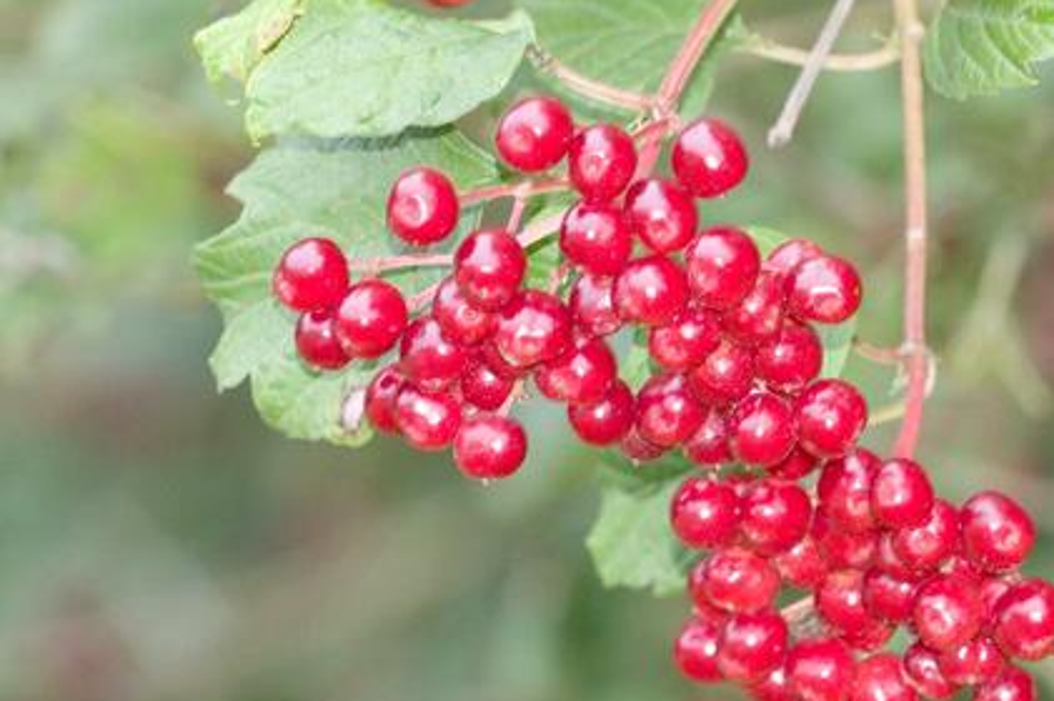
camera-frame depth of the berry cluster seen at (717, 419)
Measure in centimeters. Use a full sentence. The distance between the lens and the berry cluster seen at (717, 419) is 40 cm.
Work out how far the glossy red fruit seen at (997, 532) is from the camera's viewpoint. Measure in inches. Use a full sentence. The depth of the glossy red fruit seen at (997, 532) is 16 in.
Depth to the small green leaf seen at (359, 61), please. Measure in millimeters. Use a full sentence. The small green leaf seen at (359, 61) lies at roughly 400 mm from the camera.
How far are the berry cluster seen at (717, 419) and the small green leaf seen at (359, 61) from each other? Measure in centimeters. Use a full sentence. distance from the berry cluster seen at (717, 419) to the small green leaf seen at (359, 61) is roughly 6 cm
